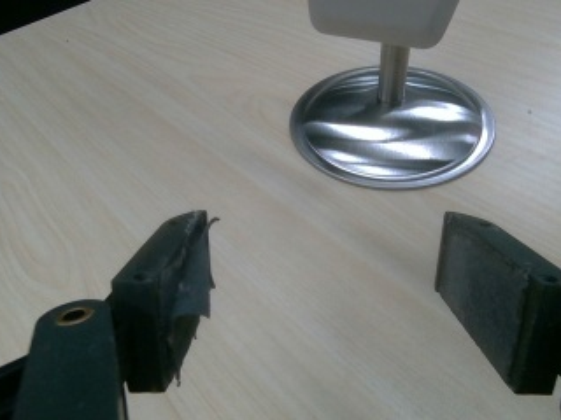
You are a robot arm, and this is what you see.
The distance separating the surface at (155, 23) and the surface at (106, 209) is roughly 284 millimeters.
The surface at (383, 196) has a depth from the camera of 239 millimeters.
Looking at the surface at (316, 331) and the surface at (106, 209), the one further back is the surface at (106, 209).
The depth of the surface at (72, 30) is 455 millimeters.
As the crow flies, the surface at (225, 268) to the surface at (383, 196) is 107 millimeters.
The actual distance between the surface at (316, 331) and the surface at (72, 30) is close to 465 millimeters.
